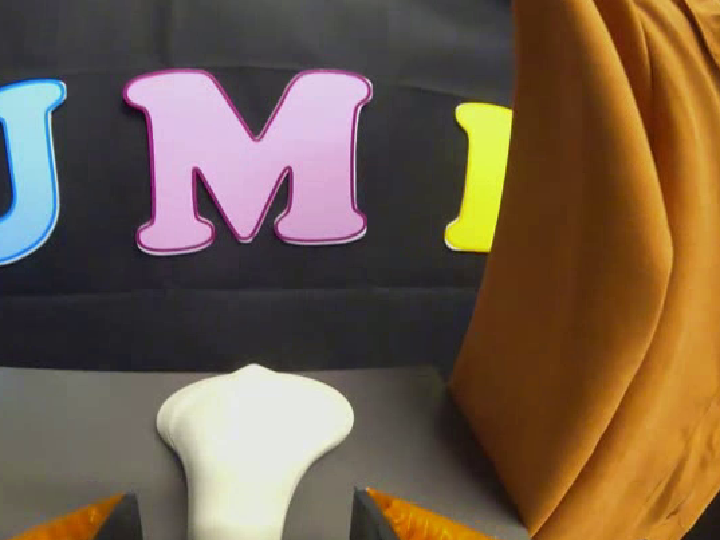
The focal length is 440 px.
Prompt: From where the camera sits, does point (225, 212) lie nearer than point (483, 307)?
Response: Nope

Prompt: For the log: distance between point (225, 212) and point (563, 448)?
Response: 53.9cm

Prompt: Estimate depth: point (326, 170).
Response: 62.2cm

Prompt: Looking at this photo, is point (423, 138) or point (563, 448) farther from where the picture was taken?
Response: Point (423, 138)

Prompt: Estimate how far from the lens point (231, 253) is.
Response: 62.3cm

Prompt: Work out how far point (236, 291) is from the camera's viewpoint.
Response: 64.8cm

